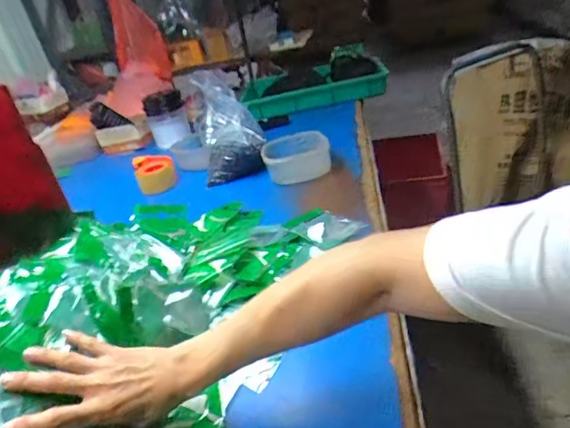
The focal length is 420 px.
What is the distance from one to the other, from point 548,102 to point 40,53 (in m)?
2.171

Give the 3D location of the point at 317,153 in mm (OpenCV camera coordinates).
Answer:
(79, -149, 1034)

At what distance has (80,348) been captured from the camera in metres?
0.475

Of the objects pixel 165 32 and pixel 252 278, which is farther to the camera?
pixel 165 32

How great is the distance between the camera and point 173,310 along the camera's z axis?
0.564 metres

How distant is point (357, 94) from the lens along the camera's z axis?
5.189 ft

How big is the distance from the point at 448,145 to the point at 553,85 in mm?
425

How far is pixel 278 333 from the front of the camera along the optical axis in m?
0.411

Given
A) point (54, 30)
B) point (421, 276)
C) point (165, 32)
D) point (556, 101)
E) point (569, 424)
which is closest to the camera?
point (421, 276)

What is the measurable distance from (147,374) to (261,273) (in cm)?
26.8

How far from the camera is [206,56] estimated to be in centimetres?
225.0

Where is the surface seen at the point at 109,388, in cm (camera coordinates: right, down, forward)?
(-17.9, 17.8, 43.0)

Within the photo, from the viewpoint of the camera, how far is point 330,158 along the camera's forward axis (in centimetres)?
107.1

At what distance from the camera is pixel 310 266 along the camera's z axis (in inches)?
15.97

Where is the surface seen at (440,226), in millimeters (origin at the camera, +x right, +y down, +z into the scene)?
(128, 10, 346)

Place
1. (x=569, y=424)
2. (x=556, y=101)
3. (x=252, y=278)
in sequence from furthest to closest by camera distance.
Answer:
(x=556, y=101) → (x=569, y=424) → (x=252, y=278)

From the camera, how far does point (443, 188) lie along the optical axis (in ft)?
5.590

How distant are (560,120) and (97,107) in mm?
1751

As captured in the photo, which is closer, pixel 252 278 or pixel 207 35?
pixel 252 278

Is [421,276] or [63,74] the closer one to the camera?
[421,276]

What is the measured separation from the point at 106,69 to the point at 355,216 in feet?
5.165

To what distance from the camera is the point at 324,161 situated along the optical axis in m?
1.045

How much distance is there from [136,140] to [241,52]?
876 millimetres
